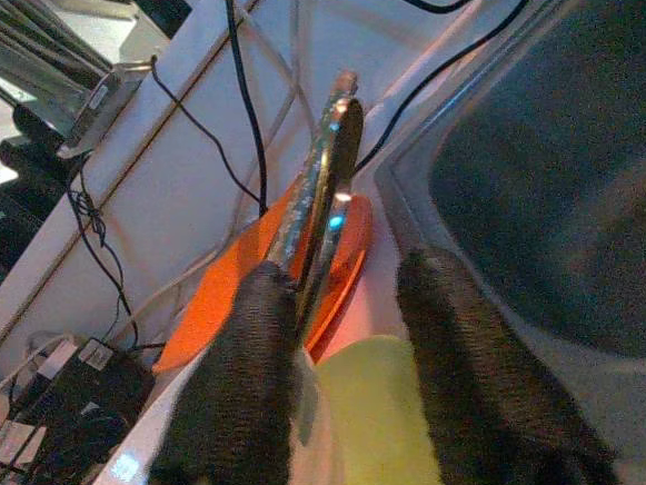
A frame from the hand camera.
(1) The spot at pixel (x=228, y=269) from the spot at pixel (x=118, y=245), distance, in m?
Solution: around 0.215 m
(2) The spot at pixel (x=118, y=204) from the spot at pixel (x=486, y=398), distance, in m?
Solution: around 0.547 m
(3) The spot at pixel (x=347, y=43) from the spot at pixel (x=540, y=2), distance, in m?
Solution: around 0.178 m
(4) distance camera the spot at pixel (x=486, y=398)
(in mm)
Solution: around 62 mm
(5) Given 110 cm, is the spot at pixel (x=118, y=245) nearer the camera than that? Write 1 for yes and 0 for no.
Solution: 1
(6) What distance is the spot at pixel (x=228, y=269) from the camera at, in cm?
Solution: around 42.5 cm
